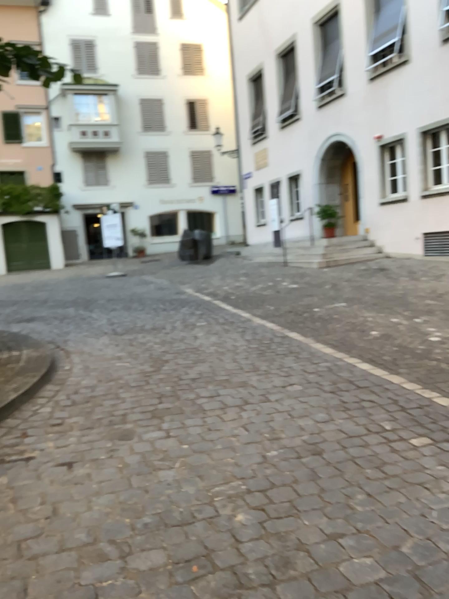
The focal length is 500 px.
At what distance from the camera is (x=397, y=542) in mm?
2104

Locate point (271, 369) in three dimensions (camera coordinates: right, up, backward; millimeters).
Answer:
(440, -707, -4637)

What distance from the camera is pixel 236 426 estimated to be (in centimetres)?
333

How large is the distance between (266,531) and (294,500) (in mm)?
284

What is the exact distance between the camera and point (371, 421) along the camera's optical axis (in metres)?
3.41

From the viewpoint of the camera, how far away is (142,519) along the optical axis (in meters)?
2.28

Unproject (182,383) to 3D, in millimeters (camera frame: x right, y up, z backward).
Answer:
(-347, -766, -4250)

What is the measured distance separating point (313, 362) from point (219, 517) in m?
2.73

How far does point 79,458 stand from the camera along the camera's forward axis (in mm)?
2877

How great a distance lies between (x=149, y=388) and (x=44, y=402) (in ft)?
2.68

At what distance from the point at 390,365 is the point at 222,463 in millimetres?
2497

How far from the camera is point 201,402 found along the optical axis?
149 inches

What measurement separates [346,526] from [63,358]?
348 centimetres

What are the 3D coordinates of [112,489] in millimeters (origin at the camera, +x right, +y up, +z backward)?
(-560, -988, -2537)

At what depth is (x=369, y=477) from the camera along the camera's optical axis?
8.70 feet

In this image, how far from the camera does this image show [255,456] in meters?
2.89

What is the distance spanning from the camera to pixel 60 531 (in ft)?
7.23
